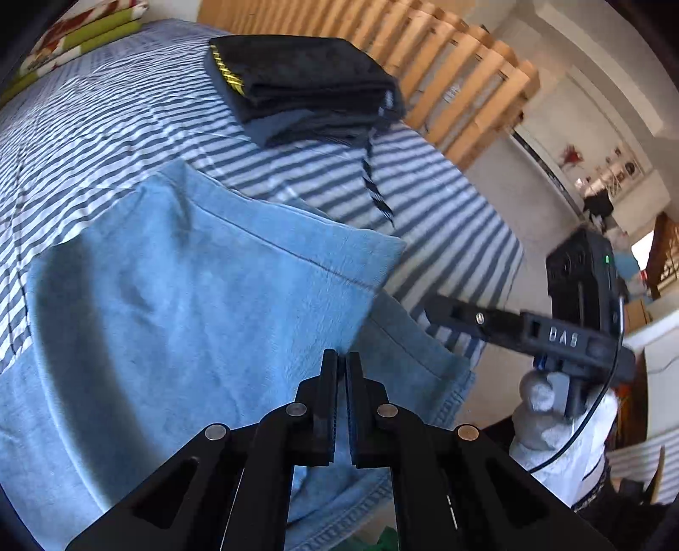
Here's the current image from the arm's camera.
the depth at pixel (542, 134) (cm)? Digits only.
266

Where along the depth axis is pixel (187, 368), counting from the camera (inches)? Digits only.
6

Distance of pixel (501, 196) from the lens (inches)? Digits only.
72

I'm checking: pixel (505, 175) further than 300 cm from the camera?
No

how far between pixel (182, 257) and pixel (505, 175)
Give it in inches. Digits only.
113

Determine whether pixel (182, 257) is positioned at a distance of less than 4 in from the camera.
No

